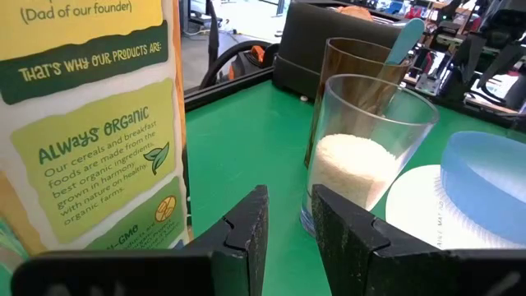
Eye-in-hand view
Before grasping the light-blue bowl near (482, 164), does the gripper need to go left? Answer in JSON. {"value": false}
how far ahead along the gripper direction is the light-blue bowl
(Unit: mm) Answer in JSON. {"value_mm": 265}
